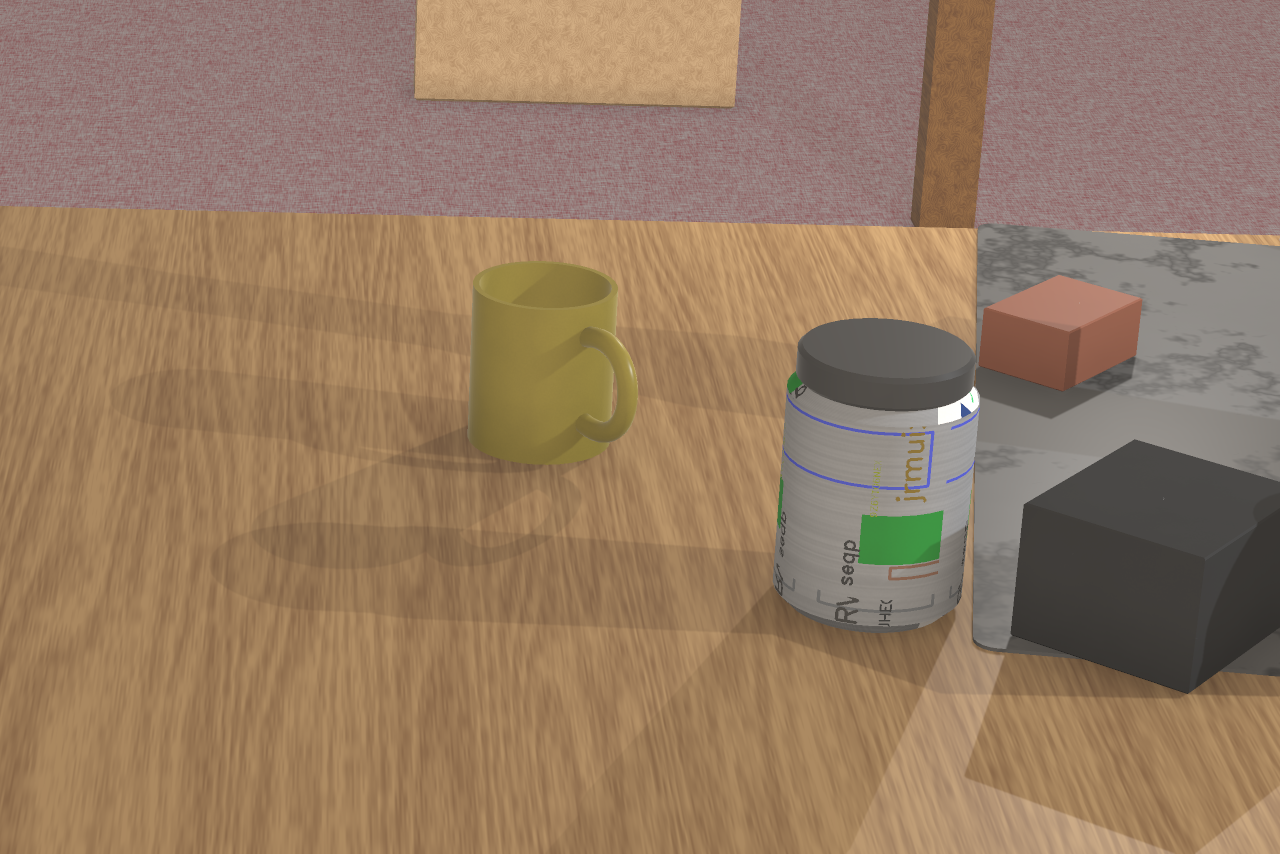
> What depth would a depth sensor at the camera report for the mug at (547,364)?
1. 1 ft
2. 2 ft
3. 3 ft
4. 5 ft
4
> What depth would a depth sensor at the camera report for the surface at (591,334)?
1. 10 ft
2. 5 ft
2
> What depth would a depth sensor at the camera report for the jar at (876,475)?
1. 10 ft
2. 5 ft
2
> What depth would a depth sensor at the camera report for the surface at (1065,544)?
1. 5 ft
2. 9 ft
1
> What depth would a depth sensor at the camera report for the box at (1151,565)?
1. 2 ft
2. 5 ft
2
